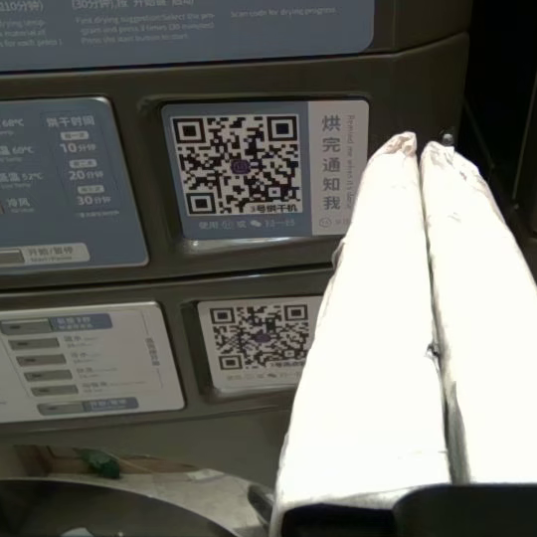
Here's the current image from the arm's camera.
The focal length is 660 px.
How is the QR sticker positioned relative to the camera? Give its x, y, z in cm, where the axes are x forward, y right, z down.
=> [32.6, -5.9, -2.7]
